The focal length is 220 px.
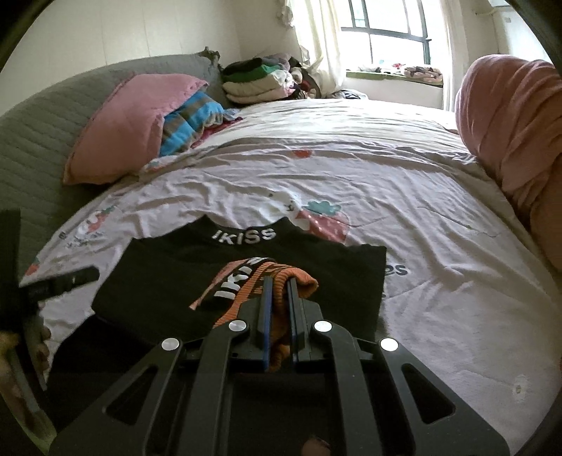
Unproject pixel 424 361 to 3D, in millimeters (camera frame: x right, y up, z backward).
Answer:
(136, -122, -139)

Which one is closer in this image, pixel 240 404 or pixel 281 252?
pixel 240 404

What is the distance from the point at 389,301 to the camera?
0.199m

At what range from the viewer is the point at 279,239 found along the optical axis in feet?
0.954

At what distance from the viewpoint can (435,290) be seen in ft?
0.635

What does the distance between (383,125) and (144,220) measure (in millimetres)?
838

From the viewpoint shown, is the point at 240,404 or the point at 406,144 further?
the point at 406,144

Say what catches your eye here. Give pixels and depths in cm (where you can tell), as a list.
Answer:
- grey headboard (46, 116)
- pink pillow (133, 129): 51.3 cm
- striped blue cloth (189, 122): 67.5 cm
- window (386, 31)

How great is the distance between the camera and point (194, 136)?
685mm

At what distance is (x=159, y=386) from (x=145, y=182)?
64.3cm

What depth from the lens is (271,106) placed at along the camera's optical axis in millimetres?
1268

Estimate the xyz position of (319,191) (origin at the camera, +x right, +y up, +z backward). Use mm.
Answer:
(73, 70, -375)

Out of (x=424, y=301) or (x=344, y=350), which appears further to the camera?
(x=424, y=301)

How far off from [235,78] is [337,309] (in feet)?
5.947

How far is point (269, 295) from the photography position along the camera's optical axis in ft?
0.327

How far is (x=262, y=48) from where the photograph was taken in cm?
184.5

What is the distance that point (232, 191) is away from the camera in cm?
42.2

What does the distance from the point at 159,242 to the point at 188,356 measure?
31.1 centimetres
